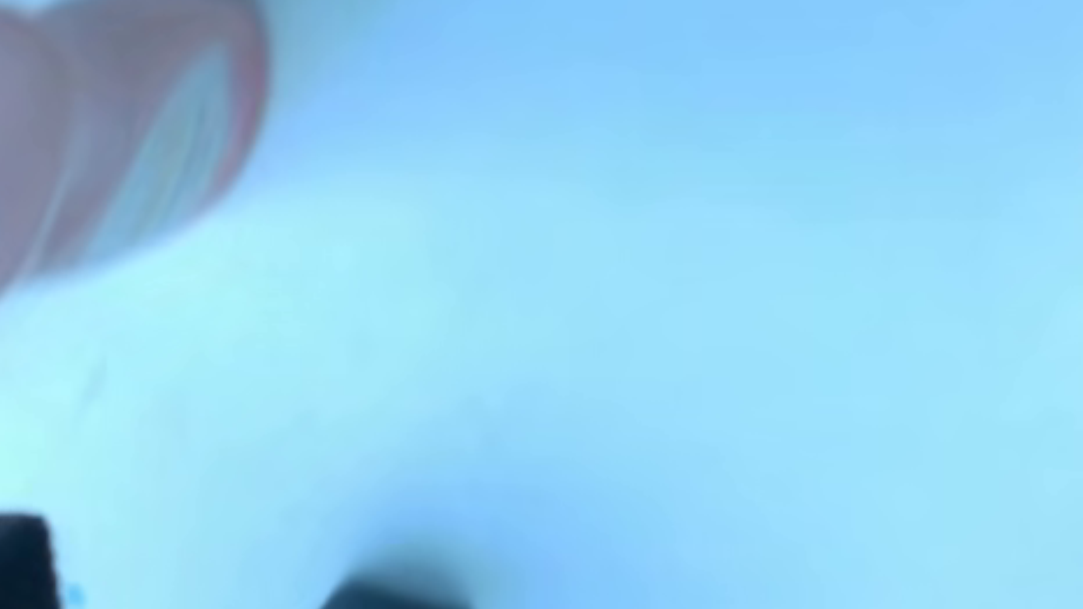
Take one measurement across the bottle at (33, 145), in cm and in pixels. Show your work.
Real span ~ 4.1 cm
Edges: (15, 11), (51, 273)
Span in the image = sqrt((51 - 15)**2 + (273 - 11)**2) = 264 px
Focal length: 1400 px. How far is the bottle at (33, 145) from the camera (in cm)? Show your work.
Distance = focal length * real span / span in the image = 1400 * 4.1 / 264 = 21.7 cm
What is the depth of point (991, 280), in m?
0.271
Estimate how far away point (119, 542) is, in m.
0.314
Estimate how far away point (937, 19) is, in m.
0.264
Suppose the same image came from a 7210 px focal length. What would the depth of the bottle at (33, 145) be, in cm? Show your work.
Distance = focal length * real span / span in the image = 7210 * 4.1 / 264 = 112.0 cm
